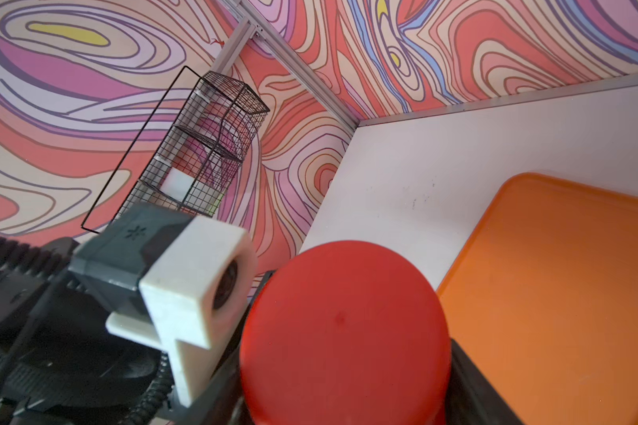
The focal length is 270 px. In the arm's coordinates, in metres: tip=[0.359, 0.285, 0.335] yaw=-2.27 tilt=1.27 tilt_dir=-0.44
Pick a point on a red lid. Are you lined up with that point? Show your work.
Red lid: at (345, 335)
Spot straight below the gripper: (352, 353)
Gap right in the picture ~ 0.018 m (as if seen from straight overhead; perspective puts the point's pixel left of the landing spot)
Gap up in the picture ~ -0.002 m
Picture right, in the arm's axes = (cos(yaw), sin(yaw)) = (cos(-2.27), sin(-2.27)) = (-0.644, -0.765)
Picture up, in the arm's axes = (-sin(yaw), cos(yaw)) = (0.765, -0.644)
Move = gap right * picture right + gap up * picture up = 0.018 * (-0.644, -0.765) + (-0.002) * (0.765, -0.644) = (-0.013, -0.012) m
Target = tip + move = (0.359, 0.285) + (-0.013, -0.012) = (0.346, 0.273) m
Length of the move = sqrt((-0.013)**2 + (-0.012)**2) = 0.018 m
Lined up (within 0.02 m)? 0.018 < 0.02, so yes
